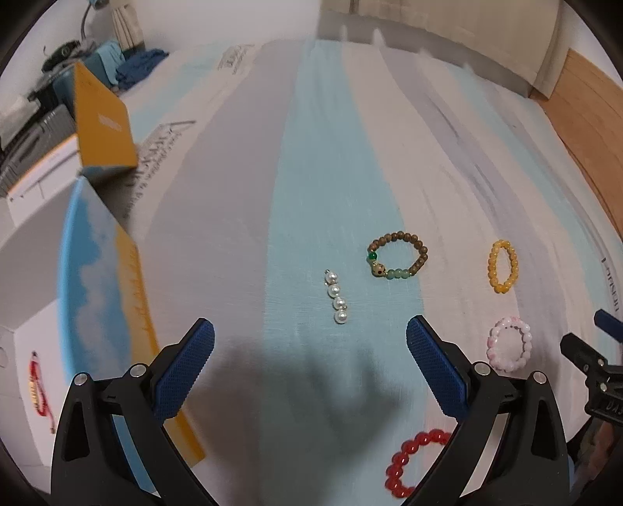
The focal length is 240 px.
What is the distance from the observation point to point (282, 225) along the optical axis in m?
0.245

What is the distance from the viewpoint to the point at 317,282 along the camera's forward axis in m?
0.214

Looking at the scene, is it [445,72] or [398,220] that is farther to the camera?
[445,72]

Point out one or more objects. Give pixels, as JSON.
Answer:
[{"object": "glossy red bead bracelet", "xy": [414, 465]}]

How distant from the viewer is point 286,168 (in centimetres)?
29.3

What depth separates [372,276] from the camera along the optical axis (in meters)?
0.218

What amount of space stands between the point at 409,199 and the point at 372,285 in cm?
13.3

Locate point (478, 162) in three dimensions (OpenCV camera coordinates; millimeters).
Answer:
(323, -178, 348)

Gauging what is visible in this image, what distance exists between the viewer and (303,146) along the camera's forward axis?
1.059 feet

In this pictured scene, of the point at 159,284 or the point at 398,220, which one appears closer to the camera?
the point at 159,284

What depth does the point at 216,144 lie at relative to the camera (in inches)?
12.76

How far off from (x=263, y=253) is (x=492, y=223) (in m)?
0.311

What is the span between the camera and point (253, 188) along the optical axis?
0.272 m

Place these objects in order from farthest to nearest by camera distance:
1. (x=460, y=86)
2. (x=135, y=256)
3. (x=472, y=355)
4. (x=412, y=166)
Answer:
(x=460, y=86) → (x=412, y=166) → (x=135, y=256) → (x=472, y=355)

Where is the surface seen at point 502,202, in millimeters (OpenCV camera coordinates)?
(320, -89, 294)

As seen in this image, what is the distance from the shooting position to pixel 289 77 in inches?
19.42

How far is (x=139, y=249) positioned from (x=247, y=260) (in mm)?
134

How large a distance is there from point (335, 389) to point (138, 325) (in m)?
0.172
